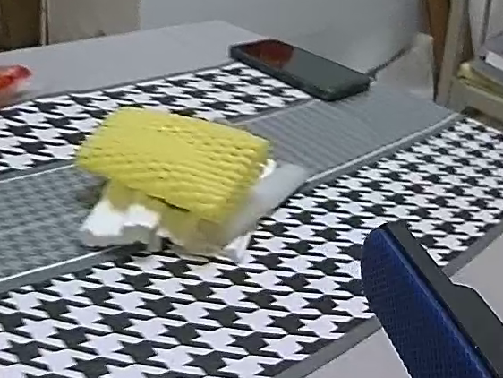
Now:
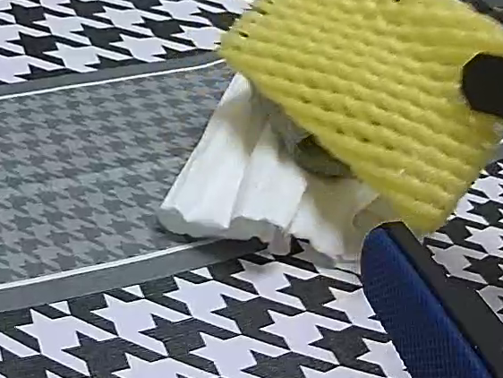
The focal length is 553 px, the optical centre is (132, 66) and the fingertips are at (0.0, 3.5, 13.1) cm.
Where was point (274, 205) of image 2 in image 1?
[145, 224]
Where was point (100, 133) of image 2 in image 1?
[38, 201]
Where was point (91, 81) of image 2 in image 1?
[29, 174]
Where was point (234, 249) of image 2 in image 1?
[126, 250]
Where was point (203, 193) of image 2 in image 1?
[104, 221]
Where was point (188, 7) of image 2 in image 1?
[90, 123]
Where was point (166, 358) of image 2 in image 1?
[91, 305]
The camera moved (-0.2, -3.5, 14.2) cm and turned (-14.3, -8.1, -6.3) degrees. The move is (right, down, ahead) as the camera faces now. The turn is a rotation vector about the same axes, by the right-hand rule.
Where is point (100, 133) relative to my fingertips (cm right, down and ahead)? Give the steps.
Match in image 1: (38, 201)
Lens distortion: too large to triangulate
Estimated depth ≈ 24.1 cm
Right of the camera = (x - centre x) × depth / focal length = (100 - 132) × 24.1 / 553 = -1.4 cm
Down from the camera = (y - centre y) × depth / focal length = (133 - 66) × 24.1 / 553 = 2.9 cm
From the fingertips = (right, down, depth) - fingertips = (-1.4, 2.9, 24.1) - (0.0, 3.5, 13.1) = (-1.4, -0.6, 11.0) cm
Between the fingers? no
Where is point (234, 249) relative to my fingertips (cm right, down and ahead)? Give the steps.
Match in image 1: (126, 250)
Lens distortion: large, but it mostly cancels out here
With the camera's turn undone = (126, 250) rotated by (14.3, 8.1, 6.3) degrees = (191, 109)
Disparity in y = 109 - 249 = -140 px
Pixels from centre = 109 - 66 = 43 px
Depth = (focal length × move down - pixels from centre × move ahead) / disparity = (553 × (-3.5) - 43 × 14.2) / (-140) = (-1935.5 - 610.6) / (-140) = -2546.1 / (-140) = 18.2 cm
Right of the camera ≈ 3.6 cm
Down from the camera ≈ 6.3 cm
From the fingertips = (right, down, depth) - fingertips = (3.6, 6.3, 18.2) - (0.0, 3.5, 13.1) = (3.6, 2.8, 5.1) cm
Between the fingers? no
